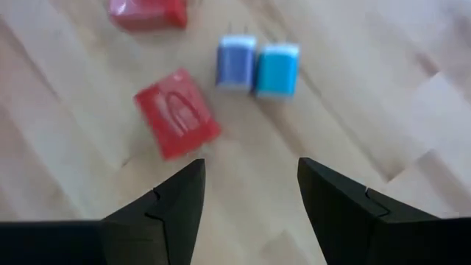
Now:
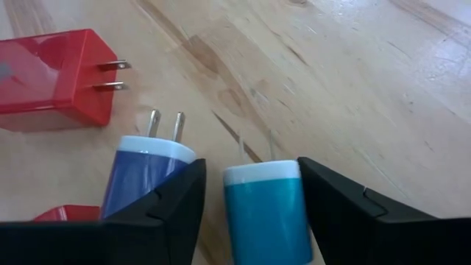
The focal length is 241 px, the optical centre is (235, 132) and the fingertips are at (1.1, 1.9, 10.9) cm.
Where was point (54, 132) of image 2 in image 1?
[151, 33]
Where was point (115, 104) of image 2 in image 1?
[189, 13]
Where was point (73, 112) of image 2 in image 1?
[172, 19]
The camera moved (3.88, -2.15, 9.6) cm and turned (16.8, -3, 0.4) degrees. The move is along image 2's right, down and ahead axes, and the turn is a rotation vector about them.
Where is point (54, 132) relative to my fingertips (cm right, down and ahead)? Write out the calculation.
In image 1: (151, 33)
Lens distortion: small
Corrected for the turn = (151, 33) rotated by (-16.8, 3, -0.4) degrees = (170, 110)
Shift in x = 170 − 54 = 116 px
Pixels from centre = 170 − 235 = -65 px
Depth = (focal length × move right − pixels from centre × move ahead) / shift = (241 × 3.88 − (-65) × 9.6) / 116 = (935.08 − (-624)) / 116 = 1559.08 / 116 = 13.4 cm
Right of the camera = (x − centre x) × depth / focal length = (54 − 235) × 13.4 / 241 = -10.1 cm
Down from the camera = (y − centre y) × depth / focal length = (132 − 132) × 13.4 / 241 = 0.0 cm
Offset = (right, down, depth) − fingertips = (-10.1, 0.0, 13.4) − (1.1, 1.9, 10.9) = (-11.2, -1.9, 2.5) cm
Would the fingertips close on that exact spot? no
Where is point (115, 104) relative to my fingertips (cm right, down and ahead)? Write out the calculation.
In image 1: (189, 13)
Lens distortion: small
Corrected for the turn = (189, 13) rotated by (-16.8, 3, -0.4) degrees = (205, 93)
Shift in x = 205 − 115 = 90 px
Pixels from centre = 205 − 235 = -30 px
Depth = (focal length × move right − pixels from centre × move ahead) / shift = (241 × 3.88 − (-30) × 9.6) / 90 = (935.08 − (-288)) / 90 = 1223.08 / 90 = 13.6 cm
Right of the camera = (x − centre x) × depth / focal length = (115 − 235) × 13.6 / 241 = -6.8 cm
Down from the camera = (y − centre y) × depth / focal length = (104 − 132) × 13.6 / 241 = -1.6 cm
Offset = (right, down, depth) − fingertips = (-6.8, -1.6, 13.6) − (1.1, 1.9, 10.9) = (-7.9, -3.5, 2.7) cm
Would the fingertips close on that exact spot? no
